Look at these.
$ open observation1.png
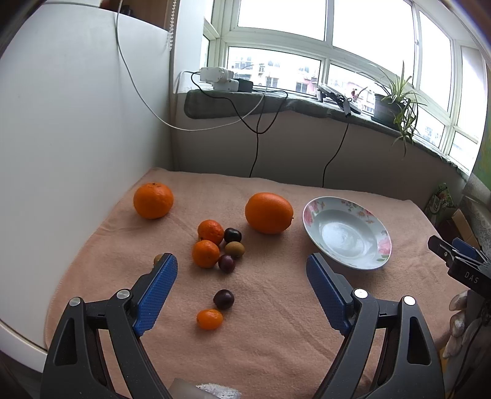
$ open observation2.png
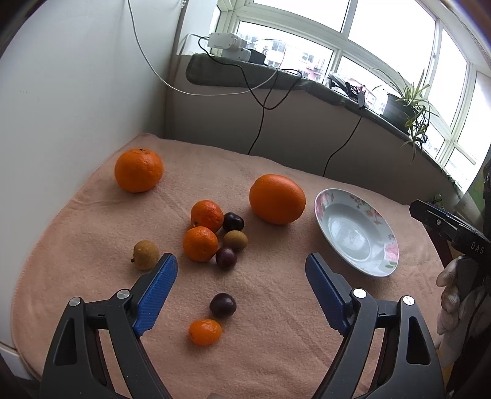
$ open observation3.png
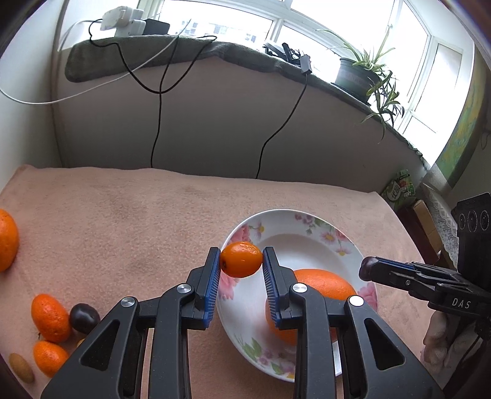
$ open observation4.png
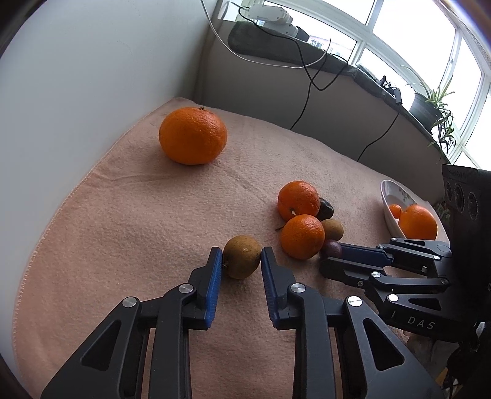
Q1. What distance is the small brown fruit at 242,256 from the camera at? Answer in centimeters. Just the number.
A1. 11.2

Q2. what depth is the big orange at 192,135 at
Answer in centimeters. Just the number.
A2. 16.1

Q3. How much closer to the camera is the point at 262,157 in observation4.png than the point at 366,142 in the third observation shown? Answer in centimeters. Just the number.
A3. 23.1

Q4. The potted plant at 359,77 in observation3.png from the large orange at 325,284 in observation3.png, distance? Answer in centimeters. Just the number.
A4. 54.2

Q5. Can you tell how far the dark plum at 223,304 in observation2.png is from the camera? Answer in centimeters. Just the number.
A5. 14.6

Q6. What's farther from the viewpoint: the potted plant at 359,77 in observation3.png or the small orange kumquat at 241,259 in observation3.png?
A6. potted plant

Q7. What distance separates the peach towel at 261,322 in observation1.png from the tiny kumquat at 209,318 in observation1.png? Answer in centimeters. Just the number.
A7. 5.9

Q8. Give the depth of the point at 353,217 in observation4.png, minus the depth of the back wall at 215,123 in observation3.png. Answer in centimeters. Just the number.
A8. -12.7

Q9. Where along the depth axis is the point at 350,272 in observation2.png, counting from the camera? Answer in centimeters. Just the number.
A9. 21.6

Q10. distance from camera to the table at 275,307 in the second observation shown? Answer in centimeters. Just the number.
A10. 16.7

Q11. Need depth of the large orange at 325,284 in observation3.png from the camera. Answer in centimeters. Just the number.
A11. 11.4

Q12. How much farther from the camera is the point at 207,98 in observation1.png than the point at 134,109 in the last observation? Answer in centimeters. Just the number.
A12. 28.1

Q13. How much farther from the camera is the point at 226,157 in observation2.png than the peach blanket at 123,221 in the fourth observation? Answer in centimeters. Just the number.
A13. 23.1

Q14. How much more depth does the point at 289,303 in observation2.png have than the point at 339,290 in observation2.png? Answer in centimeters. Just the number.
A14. 10.2

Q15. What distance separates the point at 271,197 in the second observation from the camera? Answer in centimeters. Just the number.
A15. 22.9

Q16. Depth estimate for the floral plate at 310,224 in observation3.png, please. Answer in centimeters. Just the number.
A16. 20.9

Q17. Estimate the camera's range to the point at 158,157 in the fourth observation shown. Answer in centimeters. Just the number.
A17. 18.3

